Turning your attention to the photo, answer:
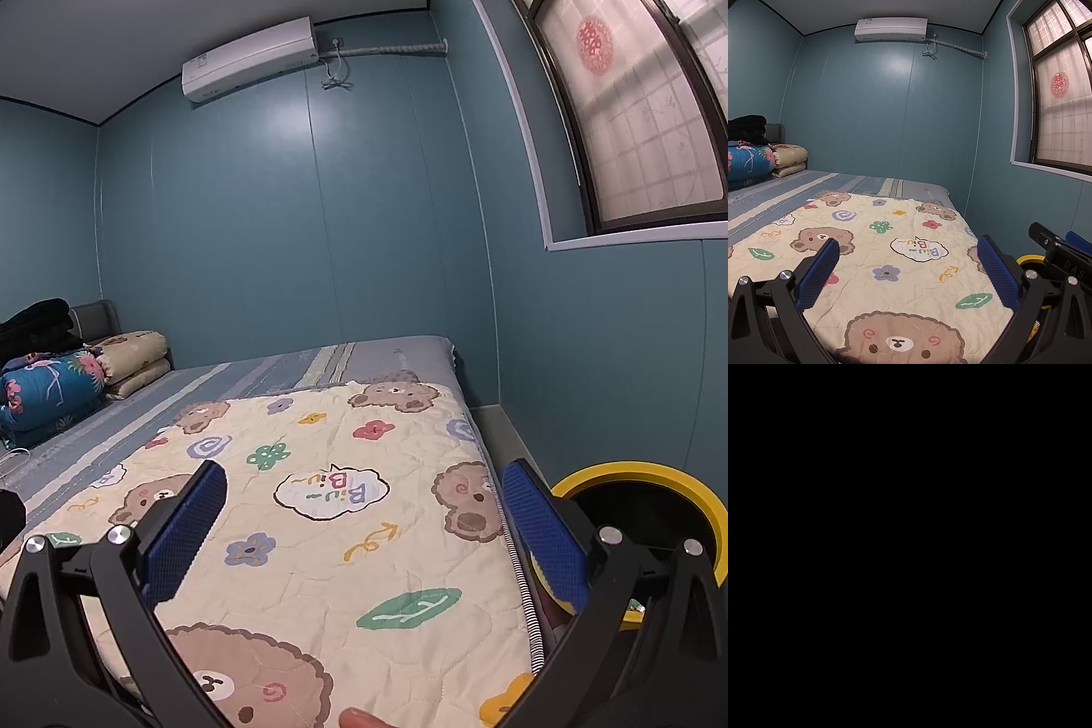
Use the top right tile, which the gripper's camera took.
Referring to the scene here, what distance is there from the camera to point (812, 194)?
1.082 metres

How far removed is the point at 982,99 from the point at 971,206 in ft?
4.171

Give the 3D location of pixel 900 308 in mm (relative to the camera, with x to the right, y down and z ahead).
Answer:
(-20, 269, 293)

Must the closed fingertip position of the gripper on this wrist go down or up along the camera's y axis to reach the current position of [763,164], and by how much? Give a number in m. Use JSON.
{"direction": "up", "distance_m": 0.214}

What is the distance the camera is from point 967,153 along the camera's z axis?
6.212 feet

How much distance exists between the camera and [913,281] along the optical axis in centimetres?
39.8

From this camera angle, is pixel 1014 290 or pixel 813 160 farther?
pixel 813 160

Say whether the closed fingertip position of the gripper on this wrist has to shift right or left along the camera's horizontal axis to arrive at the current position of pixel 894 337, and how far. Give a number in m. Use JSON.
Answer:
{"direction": "left", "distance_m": 0.024}

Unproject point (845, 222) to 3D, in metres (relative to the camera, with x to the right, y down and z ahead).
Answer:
(-0.275, 0.171, 0.676)

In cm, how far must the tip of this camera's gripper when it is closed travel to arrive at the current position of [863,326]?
26.3

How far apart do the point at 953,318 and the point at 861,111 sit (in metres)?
2.067

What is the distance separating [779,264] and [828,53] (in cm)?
259.5

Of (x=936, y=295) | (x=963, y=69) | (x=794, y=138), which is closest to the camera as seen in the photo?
(x=936, y=295)

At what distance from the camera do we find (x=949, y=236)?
66.0cm

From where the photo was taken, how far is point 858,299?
0.305 metres

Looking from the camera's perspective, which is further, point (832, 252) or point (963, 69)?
point (963, 69)

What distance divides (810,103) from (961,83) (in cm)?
194.4

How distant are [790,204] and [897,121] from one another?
1431mm

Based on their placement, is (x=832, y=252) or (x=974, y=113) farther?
(x=974, y=113)

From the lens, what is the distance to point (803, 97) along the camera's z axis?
6.044 feet

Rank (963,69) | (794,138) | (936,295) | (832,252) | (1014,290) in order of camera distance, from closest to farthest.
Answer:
1. (1014,290)
2. (832,252)
3. (936,295)
4. (963,69)
5. (794,138)

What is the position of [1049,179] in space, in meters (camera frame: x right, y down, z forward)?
(0.701, -0.022, 0.657)

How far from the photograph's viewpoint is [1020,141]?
105.3 centimetres

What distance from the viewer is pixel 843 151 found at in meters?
1.959

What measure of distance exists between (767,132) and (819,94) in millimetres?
864

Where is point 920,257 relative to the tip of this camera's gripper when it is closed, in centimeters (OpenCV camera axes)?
(3.4, 19.9, 38.3)

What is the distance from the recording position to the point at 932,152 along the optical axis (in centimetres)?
191.8
